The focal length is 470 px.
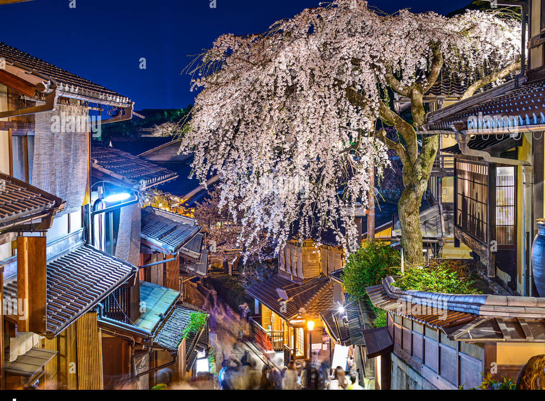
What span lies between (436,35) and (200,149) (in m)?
5.30

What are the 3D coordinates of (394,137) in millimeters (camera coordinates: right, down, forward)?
(6586, -3411, 25183)

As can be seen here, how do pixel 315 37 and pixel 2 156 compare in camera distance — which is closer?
pixel 2 156

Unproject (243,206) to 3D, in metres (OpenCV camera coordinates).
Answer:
(-0.59, 0.12, 9.47)

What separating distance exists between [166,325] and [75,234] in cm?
664

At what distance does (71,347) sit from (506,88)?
9962 mm

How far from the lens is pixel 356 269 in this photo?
40.5ft

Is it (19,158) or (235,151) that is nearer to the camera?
(19,158)

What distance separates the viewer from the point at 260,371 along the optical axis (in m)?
17.4

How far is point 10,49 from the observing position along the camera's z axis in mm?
8748

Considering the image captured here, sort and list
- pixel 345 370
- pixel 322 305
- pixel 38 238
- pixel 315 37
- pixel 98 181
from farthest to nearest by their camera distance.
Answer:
pixel 322 305, pixel 345 370, pixel 98 181, pixel 315 37, pixel 38 238

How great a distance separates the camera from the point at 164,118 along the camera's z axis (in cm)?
3726

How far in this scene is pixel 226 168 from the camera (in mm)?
9332

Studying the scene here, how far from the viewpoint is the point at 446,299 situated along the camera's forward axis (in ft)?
23.6

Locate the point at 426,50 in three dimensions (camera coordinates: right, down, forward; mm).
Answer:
(3238, -3148, 9762)

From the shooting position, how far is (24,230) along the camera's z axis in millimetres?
6454

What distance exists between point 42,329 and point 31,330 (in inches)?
6.1

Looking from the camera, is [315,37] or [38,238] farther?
[315,37]

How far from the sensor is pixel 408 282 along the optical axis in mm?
8963

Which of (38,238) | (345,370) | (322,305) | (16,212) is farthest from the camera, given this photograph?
(322,305)

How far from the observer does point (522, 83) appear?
8.97m

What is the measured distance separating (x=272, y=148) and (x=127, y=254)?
6696 millimetres

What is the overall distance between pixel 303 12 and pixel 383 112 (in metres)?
2.52
